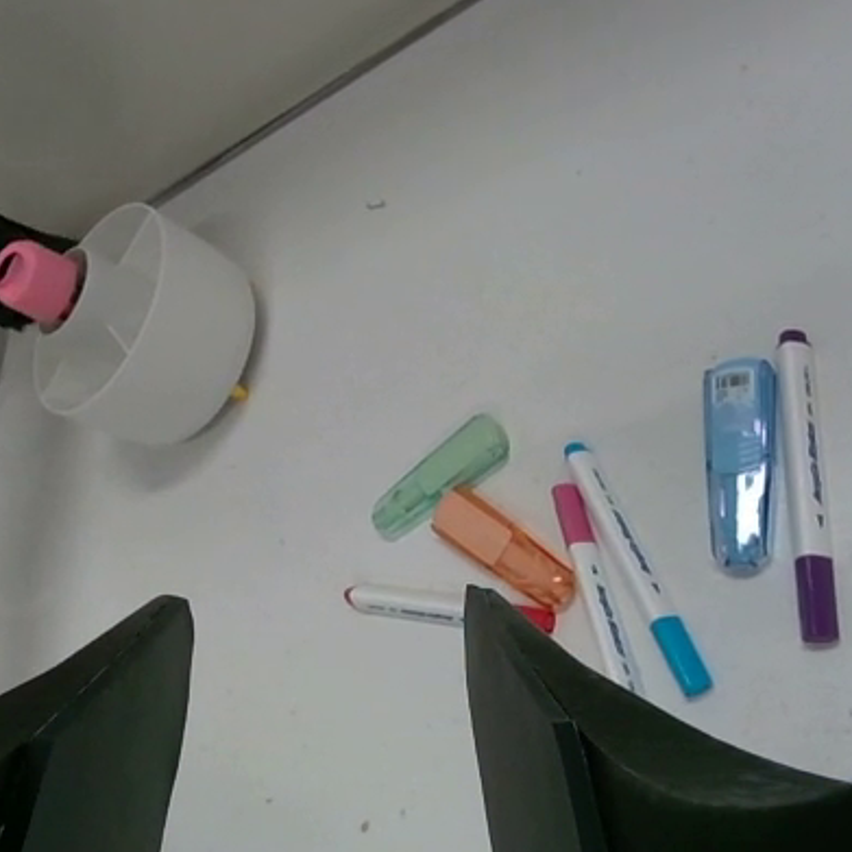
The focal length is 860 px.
Operator: Is the pink-tipped marker located at 35,280 or is the green highlighter the farther one from the camera? Format: JSON
Robot: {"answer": "pink-tipped marker"}
Operator: Which of these two is further from the camera: the orange marker located at 467,524, the purple pen? Format: JSON
Robot: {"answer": "orange marker"}
Operator: How wide is the orange marker located at 467,524 from the gripper's point of view? Give it in centimeters. Format: JSON
Robot: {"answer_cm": 2.4}
